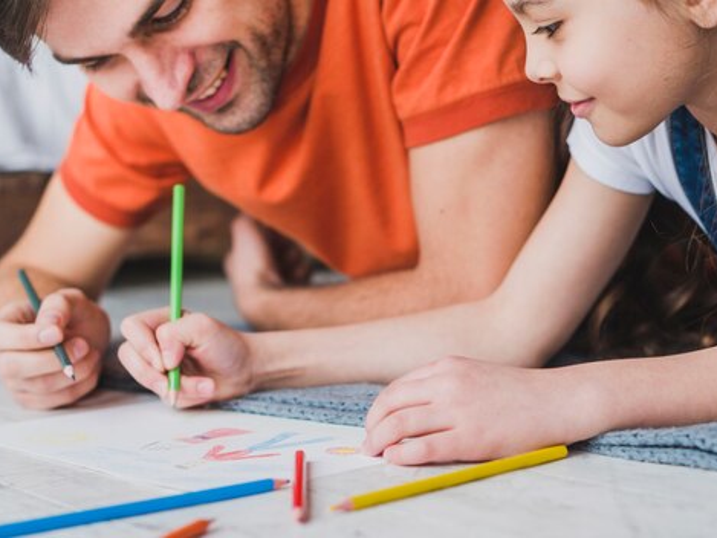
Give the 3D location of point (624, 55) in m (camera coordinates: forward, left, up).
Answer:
(1.03, -0.23, 0.18)

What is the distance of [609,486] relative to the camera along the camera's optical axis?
933 millimetres

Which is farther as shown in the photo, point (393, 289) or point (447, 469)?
point (393, 289)

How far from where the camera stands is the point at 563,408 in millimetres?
1016

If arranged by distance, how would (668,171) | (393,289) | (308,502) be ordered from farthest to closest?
(393,289)
(668,171)
(308,502)

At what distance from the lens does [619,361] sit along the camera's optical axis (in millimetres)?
1067

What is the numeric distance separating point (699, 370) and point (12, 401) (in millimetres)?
818

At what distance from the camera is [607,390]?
1.03m

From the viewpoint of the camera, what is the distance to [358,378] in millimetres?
1336

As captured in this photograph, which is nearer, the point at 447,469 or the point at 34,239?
the point at 447,469

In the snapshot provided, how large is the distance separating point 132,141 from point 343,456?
82 cm

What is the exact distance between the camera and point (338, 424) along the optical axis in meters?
1.18

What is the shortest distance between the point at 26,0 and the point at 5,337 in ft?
1.21

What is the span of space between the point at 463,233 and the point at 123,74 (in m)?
0.44

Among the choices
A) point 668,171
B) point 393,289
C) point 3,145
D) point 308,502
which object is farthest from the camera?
point 3,145

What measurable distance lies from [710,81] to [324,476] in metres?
0.49

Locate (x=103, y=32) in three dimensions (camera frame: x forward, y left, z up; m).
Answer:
(1.33, 0.28, 0.26)

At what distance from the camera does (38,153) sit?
9.38 ft

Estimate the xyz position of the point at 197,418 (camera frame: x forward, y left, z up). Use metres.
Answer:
(1.26, 0.17, -0.15)

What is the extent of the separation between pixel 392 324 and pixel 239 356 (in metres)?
0.18

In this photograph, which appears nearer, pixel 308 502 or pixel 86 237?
pixel 308 502

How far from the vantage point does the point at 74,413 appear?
1338 mm

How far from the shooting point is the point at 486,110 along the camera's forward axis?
136 cm
